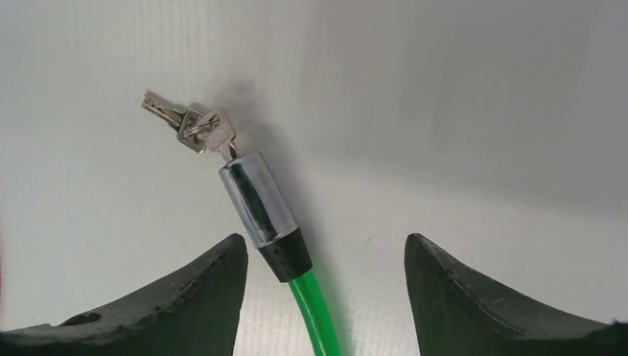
Operator: the camera and point (244, 112) less than 39 cm apart?
Options: No | Yes
Robot: Yes
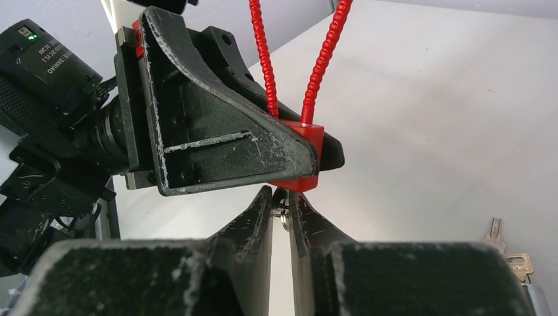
Operator: the camera and point (56, 122) less than 30 cm apart?
Options: Yes | No
Robot: Yes
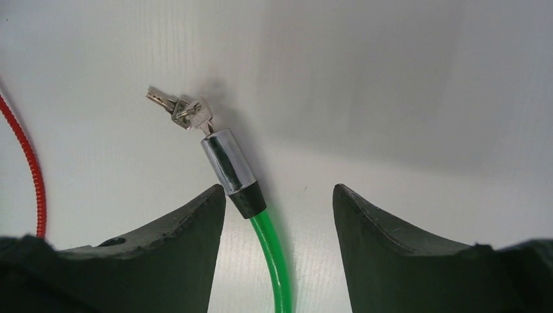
Operator: the camera and point (272, 193) less than 10 cm apart?
Options: No | Yes
Robot: No
